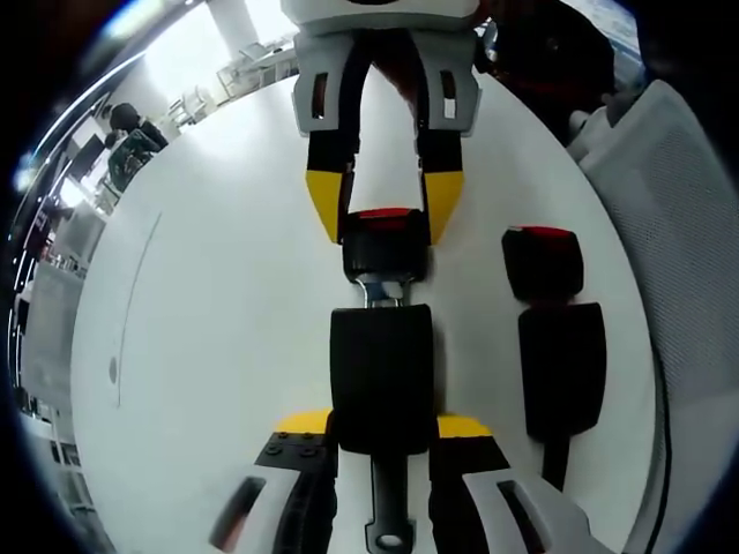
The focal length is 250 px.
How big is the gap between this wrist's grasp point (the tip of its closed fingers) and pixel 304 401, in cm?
5.5

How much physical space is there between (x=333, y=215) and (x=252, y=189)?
0.15 m

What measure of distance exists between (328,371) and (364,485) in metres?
0.07

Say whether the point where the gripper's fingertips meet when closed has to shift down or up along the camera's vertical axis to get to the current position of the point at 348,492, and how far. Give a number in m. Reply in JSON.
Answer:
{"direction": "down", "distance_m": 0.060}

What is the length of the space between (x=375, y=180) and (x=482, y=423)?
7.67 inches

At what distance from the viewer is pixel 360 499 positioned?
0.11 m

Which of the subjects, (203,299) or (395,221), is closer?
(395,221)

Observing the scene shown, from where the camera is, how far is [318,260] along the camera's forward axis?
16.9cm

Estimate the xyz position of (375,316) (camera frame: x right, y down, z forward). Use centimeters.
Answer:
(-0.3, 1.0, 11.3)

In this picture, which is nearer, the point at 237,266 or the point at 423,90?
the point at 423,90

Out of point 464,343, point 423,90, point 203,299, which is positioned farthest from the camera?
point 203,299

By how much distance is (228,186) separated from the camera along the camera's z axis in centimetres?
23.1

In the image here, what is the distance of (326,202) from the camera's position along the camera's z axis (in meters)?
0.13

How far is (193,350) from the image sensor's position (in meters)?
0.16

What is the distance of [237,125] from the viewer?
318mm

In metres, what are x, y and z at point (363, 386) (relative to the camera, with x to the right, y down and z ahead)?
(-0.008, 0.041, 0.103)

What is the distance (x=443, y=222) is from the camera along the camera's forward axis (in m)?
0.13

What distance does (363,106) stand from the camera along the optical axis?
253 millimetres

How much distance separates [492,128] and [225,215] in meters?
0.30

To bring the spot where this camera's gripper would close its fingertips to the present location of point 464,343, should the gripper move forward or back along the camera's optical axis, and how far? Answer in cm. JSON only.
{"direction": "forward", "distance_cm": 2.0}

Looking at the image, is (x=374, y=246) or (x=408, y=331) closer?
(x=408, y=331)

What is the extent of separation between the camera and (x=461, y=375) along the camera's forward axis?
0.13 m

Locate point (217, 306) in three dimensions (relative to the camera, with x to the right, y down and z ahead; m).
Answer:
(-0.136, 0.010, 0.170)

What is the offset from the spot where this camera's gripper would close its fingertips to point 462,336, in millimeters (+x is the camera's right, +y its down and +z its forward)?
(44, -34, 21)

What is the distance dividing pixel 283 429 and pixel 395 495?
0.07 m

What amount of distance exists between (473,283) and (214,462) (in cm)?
23.5

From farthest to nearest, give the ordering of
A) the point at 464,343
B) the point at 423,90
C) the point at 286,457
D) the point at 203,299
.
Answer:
the point at 203,299 > the point at 464,343 > the point at 423,90 > the point at 286,457
